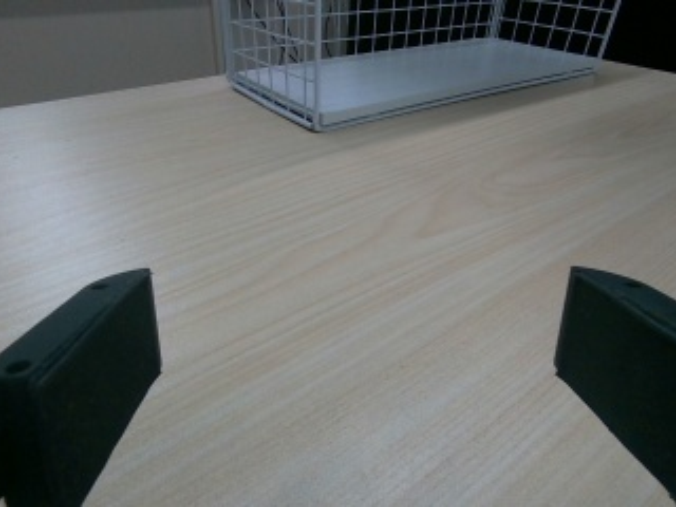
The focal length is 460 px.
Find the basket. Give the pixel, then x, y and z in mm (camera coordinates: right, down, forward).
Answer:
[402, 64], at (73, -215, 524)

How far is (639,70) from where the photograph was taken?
1.860 ft

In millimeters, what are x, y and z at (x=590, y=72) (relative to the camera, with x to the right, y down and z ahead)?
(296, -212, 545)

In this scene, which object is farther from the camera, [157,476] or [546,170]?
[546,170]

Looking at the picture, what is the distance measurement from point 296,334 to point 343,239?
0.235ft

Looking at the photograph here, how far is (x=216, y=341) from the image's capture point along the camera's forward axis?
17.9cm

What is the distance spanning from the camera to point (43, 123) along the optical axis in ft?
1.163

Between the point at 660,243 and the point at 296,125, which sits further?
the point at 296,125

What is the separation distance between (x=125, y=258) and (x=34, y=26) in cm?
166.4

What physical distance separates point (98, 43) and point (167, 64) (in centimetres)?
25.2

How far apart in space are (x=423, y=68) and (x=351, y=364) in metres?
0.427

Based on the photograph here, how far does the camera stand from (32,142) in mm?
324

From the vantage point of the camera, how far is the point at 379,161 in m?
0.321

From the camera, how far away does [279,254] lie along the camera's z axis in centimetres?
22.8

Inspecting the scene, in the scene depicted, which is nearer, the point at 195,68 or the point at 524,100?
the point at 524,100

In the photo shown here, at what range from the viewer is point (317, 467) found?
0.459ft

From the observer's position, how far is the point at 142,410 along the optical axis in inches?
5.94

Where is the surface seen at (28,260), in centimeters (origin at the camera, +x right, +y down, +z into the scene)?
(-14.9, 0.4, 21.4)
